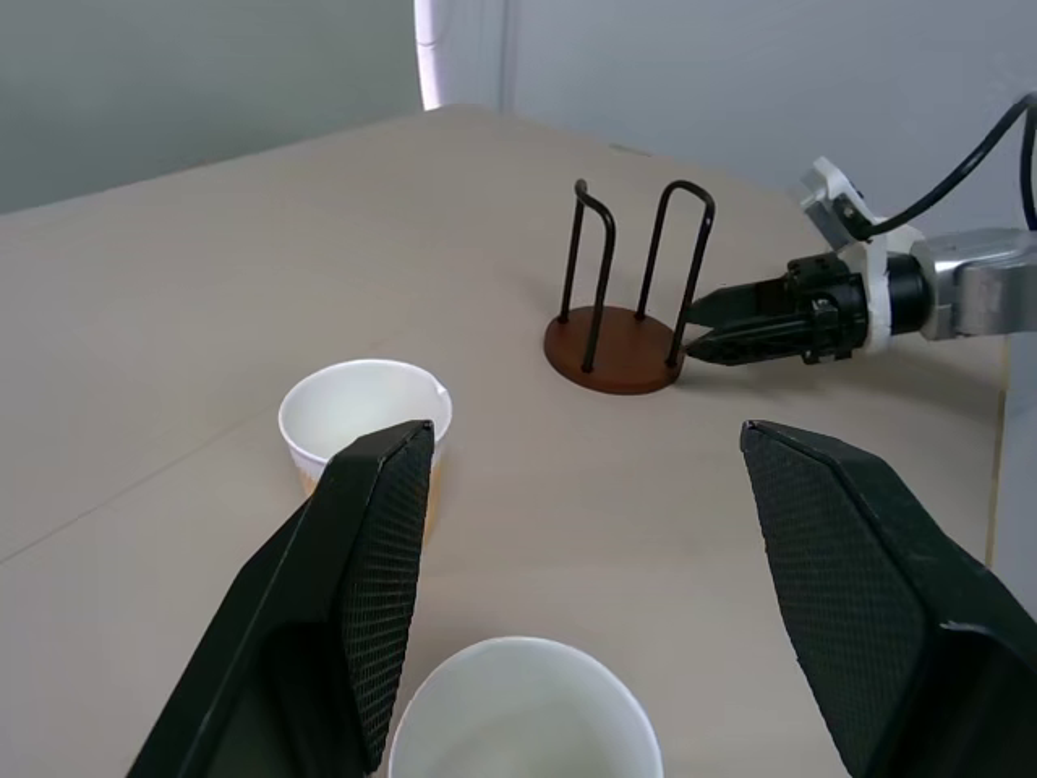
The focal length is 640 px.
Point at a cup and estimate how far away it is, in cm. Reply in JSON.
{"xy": [516, 705], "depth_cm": 19.9}
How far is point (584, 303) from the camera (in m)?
0.503
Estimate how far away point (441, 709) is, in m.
0.185
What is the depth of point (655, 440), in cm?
38.6
